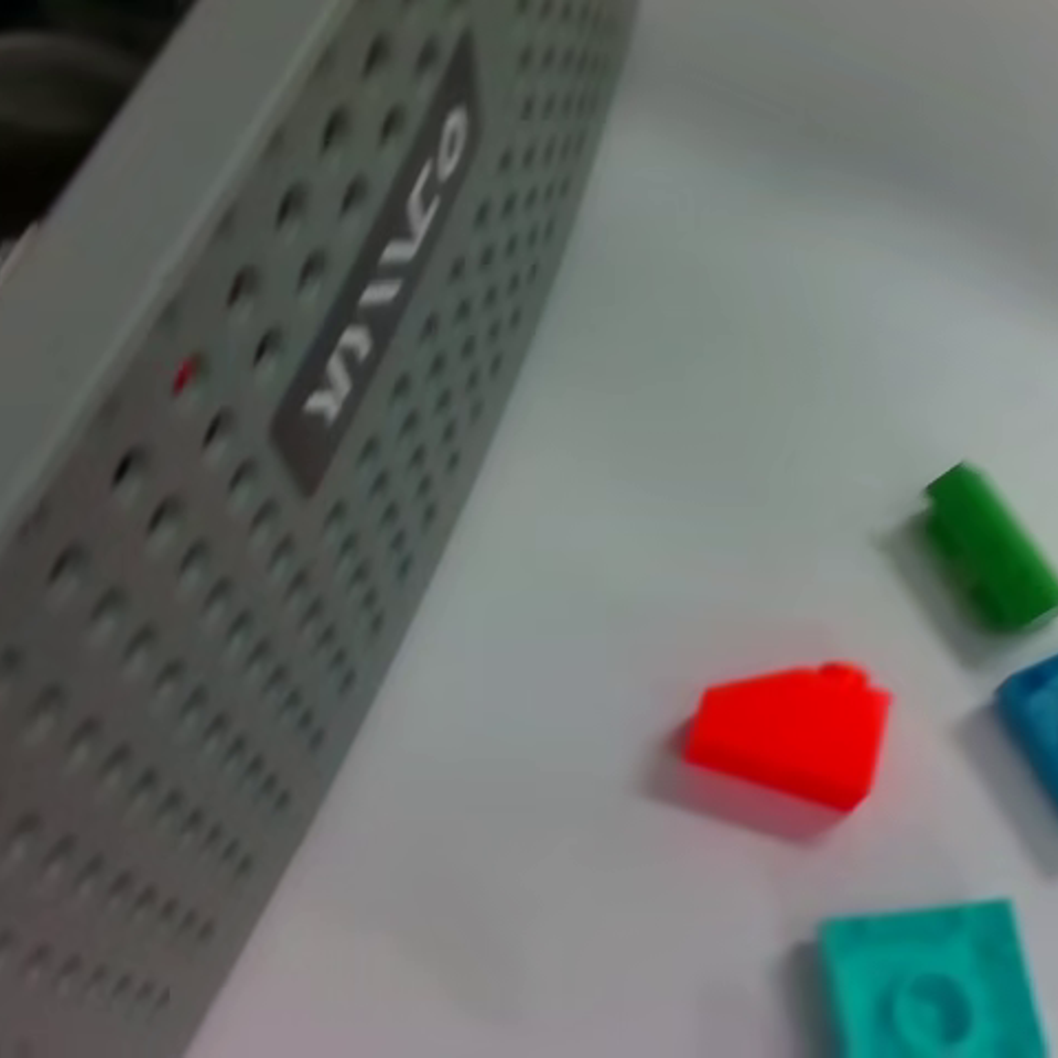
- What would you say the width of the dark red block at (796, 732) is?
a) 22 mm
b) 44 mm
- a) 22 mm
